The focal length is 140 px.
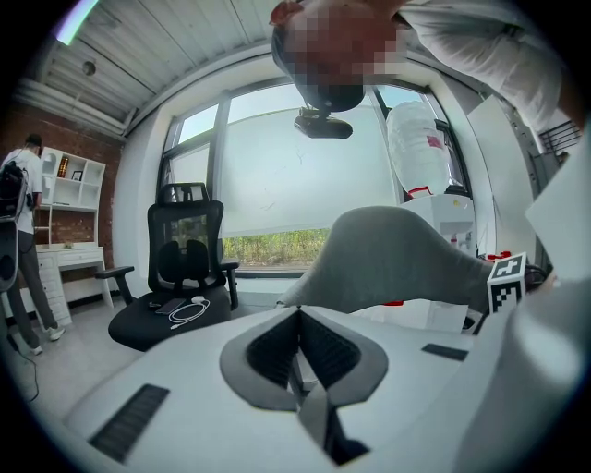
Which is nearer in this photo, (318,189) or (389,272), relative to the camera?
(389,272)

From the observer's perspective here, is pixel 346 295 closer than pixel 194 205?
Yes

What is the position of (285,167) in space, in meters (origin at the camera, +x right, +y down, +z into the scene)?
(-0.092, -0.612, 1.147)

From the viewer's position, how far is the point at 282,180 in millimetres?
1156

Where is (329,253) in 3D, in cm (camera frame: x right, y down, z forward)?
(7.7, 3.9, 31.9)

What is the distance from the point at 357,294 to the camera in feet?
1.044

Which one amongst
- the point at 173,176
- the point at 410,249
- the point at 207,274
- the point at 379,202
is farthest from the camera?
the point at 173,176

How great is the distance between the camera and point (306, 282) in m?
0.253

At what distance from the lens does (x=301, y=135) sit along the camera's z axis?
43.99 inches

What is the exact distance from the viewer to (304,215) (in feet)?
3.738

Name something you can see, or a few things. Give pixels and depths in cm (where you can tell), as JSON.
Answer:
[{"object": "grey seat", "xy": [398, 259], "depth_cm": 31.4}, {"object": "black mesh office chair", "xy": [185, 259]}, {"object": "person", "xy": [23, 241]}, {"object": "coiled white cable", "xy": [188, 312]}]

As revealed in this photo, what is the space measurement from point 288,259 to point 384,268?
0.929 metres

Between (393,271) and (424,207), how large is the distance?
0.315 metres

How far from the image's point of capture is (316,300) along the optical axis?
10.11 inches

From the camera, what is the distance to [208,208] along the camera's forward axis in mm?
829

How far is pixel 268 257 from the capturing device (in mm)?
1221

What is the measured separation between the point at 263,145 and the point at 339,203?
0.898 m

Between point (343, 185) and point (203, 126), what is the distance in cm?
187.6
